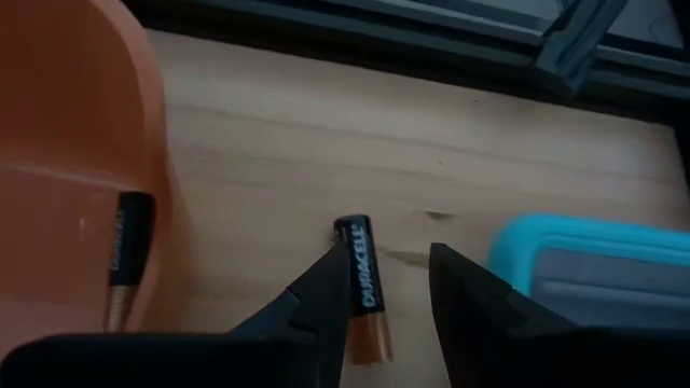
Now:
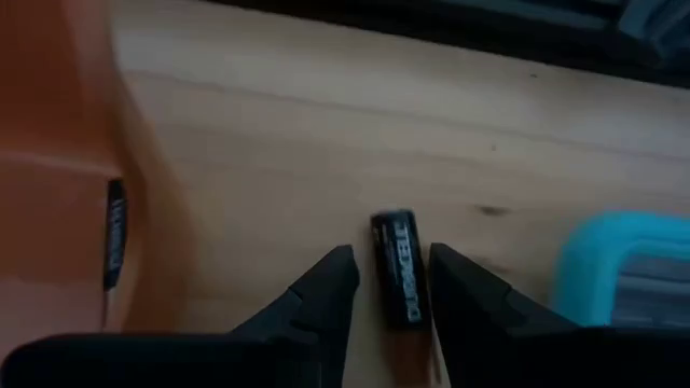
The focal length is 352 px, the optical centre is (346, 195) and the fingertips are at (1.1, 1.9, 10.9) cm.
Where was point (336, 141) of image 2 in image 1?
[311, 162]
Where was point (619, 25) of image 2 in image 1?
[537, 62]
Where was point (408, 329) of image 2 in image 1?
[364, 314]
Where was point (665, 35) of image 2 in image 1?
[571, 71]
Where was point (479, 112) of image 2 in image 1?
[430, 134]
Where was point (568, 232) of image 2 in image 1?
[496, 230]
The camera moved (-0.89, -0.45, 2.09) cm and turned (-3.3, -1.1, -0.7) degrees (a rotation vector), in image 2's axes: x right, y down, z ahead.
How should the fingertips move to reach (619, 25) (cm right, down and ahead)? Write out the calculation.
Same point in image 1: (537, 62)
Lens distortion: small
Without the rotation = (537, 62) rotated by (3.3, 1.1, 0.7) degrees = (552, 39)
Parallax in x = 552 − 619 = -67 px
Pixels from centre = 552 − 346 = 206 px
Depth = (focal length × move right − pixels from centre × move ahead) ÷ parallax = (352 × (-0.89) − 206 × 2.09) ÷ (-67) = (-313.28 − 430.54) ÷ (-67) = -743.82 ÷ (-67) = 11.1 cm
Right of the camera = (x − centre x) × depth ÷ focal length = (619 − 346) × 11.1 ÷ 352 = 8.6 cm
Down from the camera = (y − centre y) × depth ÷ focal length = (25 − 195) × 11.1 ÷ 352 = -5.4 cm
From the fingertips = (right, down, depth) − fingertips = (8.6, -5.4, 11.1) − (1.1, 1.9, 10.9) = (7.5, -7.3, 0.2) cm
Would the fingertips close on that exact spot? no
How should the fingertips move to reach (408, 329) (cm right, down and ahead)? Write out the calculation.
Same point in image 1: (364, 314)
Lens distortion: small
Without the rotation = (364, 314) rotated by (3.3, 1.1, 0.7) degrees = (369, 292)
Parallax in x = 369 − 408 = -39 px
Pixels from centre = 369 − 346 = 23 px
Depth = (focal length × move right − pixels from centre × move ahead) ÷ parallax = (352 × (-0.89) − 23 × 2.09) ÷ (-39) = (-313.28 − 48.07) ÷ (-39) = -361.35 ÷ (-39) = 9.3 cm
Right of the camera = (x − centre x) × depth ÷ focal length = (408 − 346) × 9.3 ÷ 352 = 1.6 cm
Down from the camera = (y − centre y) × depth ÷ focal length = (329 − 195) × 9.3 ÷ 352 = 3.5 cm
From the fingertips = (right, down, depth) − fingertips = (1.6, 3.5, 9.3) − (1.1, 1.9, 10.9) = (0.5, 1.6, -1.6) cm
Would the fingertips close on that exact spot? maybe
